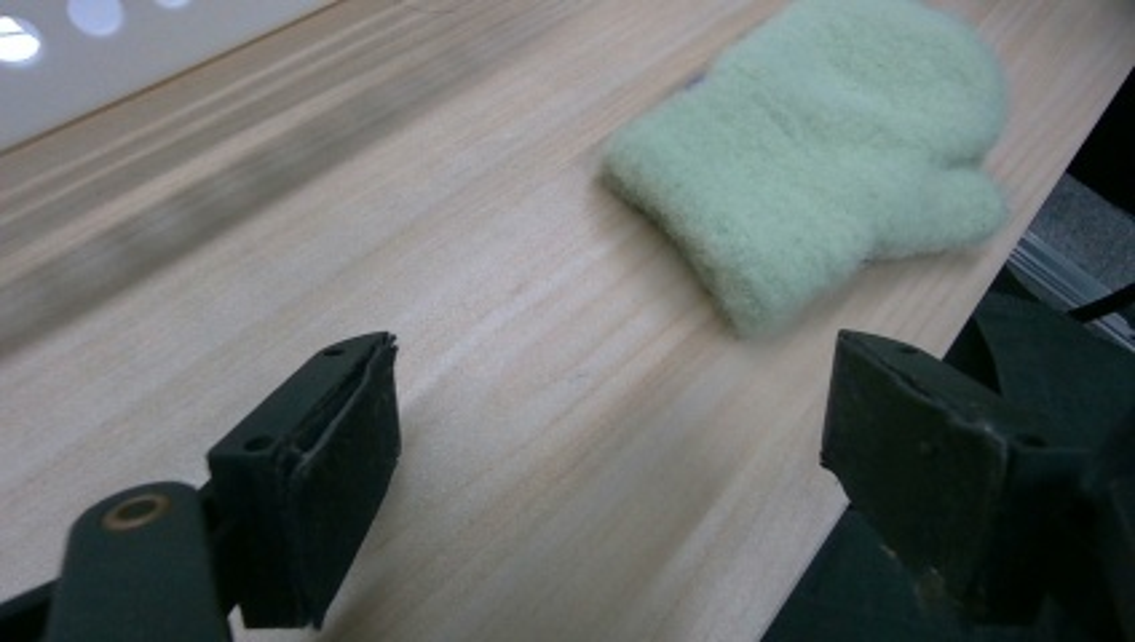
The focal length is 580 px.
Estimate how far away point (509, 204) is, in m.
0.13
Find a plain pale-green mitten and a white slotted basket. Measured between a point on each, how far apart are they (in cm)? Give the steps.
Plain pale-green mitten: at (815, 148), depth ~ 14.8 cm
White slotted basket: at (84, 54), depth ~ 11.5 cm
Offset across the image ~ 16.0 cm
Depth offset = 14.8 - 11.5 = 3.3 cm
Distance = sqrt(offset across the image**2 + depth offset**2) = sqrt(16.0**2 + 3.3**2) = 16.3 cm
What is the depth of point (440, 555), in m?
0.10
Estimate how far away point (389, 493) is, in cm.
9.8
